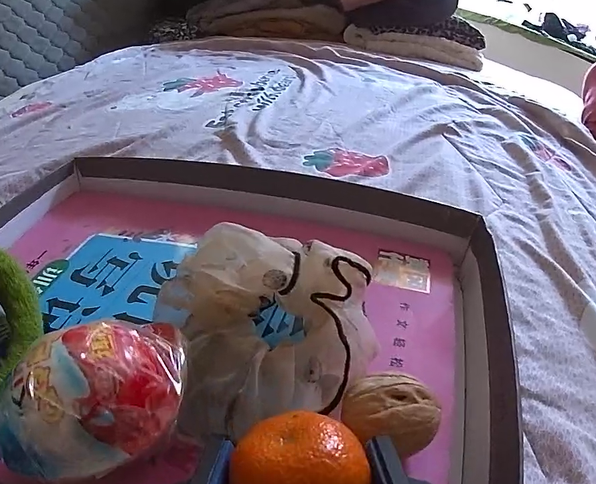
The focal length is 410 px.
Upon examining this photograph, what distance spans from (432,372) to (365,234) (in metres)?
0.108

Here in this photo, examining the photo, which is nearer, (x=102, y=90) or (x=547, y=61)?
(x=102, y=90)

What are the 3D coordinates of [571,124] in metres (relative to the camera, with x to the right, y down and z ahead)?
(0.399, -0.204, 0.502)

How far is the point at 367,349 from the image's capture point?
14.3cm

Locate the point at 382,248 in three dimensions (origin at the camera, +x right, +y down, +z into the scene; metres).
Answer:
(0.050, 0.003, 0.243)

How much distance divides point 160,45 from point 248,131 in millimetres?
686

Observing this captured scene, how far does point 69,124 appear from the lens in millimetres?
437

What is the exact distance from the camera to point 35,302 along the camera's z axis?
0.149 m

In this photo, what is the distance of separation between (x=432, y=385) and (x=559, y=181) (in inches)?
13.20

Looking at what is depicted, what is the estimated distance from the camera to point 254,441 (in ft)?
0.317

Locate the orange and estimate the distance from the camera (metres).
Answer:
(300,477), 0.086 metres

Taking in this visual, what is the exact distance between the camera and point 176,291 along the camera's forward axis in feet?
0.512

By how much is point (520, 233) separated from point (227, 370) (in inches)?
9.85

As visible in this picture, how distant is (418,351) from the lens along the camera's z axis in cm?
17.5

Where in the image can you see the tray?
(497, 303)

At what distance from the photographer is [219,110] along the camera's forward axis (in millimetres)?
449

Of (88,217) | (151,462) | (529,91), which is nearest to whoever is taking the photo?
(151,462)

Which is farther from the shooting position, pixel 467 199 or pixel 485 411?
pixel 467 199

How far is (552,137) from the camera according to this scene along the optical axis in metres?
0.502
